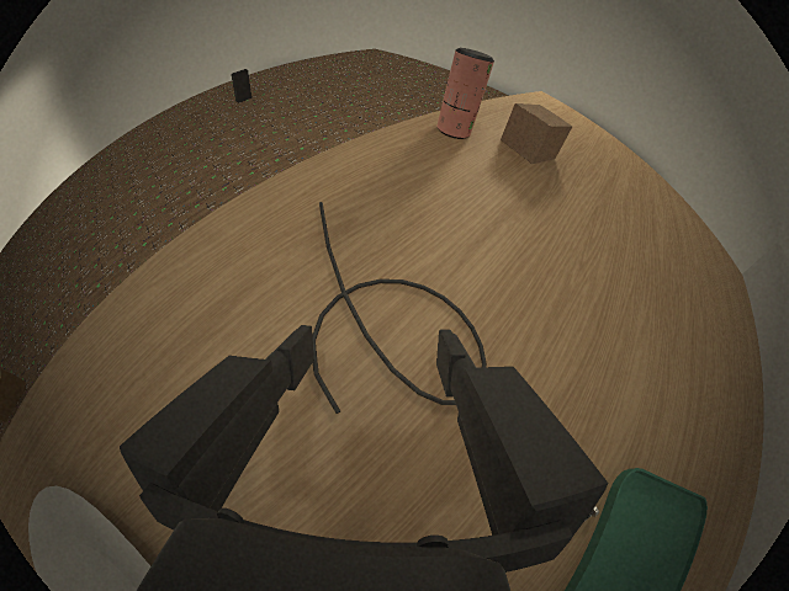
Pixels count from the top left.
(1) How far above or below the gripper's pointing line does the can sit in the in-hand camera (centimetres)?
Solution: 25.9 up
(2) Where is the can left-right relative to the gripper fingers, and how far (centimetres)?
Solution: 10.2 right
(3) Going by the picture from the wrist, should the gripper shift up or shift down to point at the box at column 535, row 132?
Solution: up
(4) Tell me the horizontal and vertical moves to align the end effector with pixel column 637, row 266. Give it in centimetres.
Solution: 34.9 right / 3.9 up
